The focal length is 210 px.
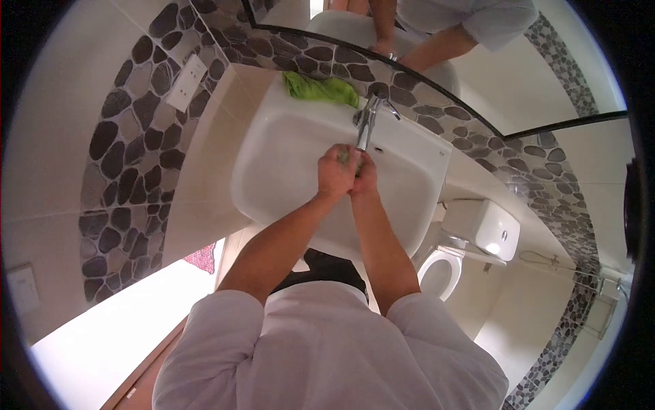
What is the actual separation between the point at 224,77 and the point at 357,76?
1.182 ft

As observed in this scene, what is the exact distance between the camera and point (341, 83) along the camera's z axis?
0.39 m

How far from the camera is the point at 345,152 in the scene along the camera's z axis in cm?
41.2

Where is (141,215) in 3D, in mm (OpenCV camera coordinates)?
(-393, 16, 338)

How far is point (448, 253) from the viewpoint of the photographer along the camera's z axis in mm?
1011

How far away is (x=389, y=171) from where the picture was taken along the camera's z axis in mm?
496

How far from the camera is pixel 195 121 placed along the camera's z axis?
0.42 meters

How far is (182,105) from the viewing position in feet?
1.12

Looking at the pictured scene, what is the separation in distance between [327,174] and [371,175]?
11.1cm

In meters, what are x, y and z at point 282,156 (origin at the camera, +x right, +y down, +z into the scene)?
(-0.085, -0.119, 0.465)

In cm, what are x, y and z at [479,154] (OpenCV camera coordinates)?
(42.6, -14.3, 42.1)

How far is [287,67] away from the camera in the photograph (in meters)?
0.38

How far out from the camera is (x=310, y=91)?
415mm

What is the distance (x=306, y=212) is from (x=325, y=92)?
0.873 ft

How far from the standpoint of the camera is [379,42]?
15.96 inches

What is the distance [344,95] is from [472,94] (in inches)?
70.79

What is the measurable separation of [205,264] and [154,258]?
96.6 centimetres

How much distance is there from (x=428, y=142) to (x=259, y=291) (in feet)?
1.67
